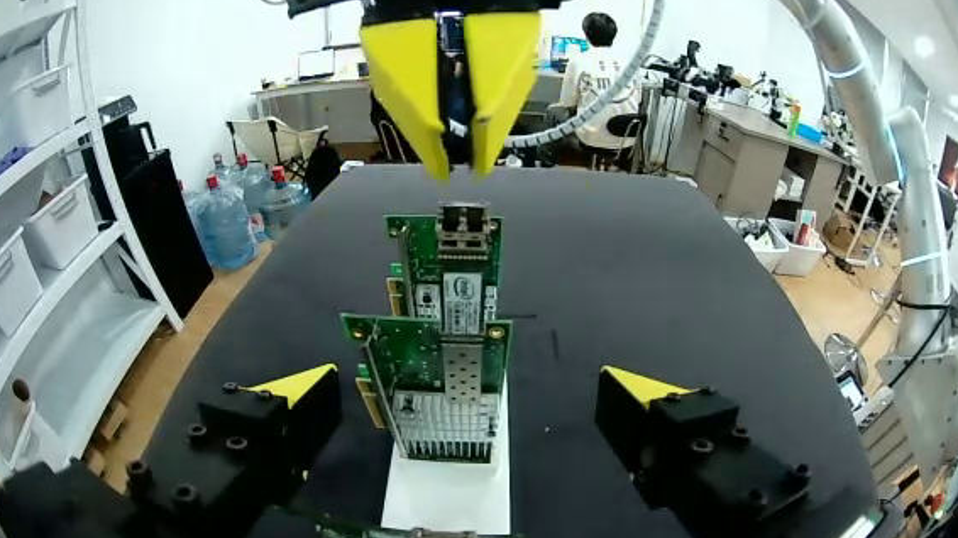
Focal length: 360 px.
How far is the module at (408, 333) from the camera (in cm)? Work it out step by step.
Real size ≈ 6.4 cm
Edges: (347, 333), (510, 333)
Apparent size = 510 - 347 = 163 px
Distance = focal length × real size / apparent size = 360 × 6.4 / 163 = 14.1 cm
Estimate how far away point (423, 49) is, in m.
0.111
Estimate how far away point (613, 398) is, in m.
0.097
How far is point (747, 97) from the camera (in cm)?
197.1
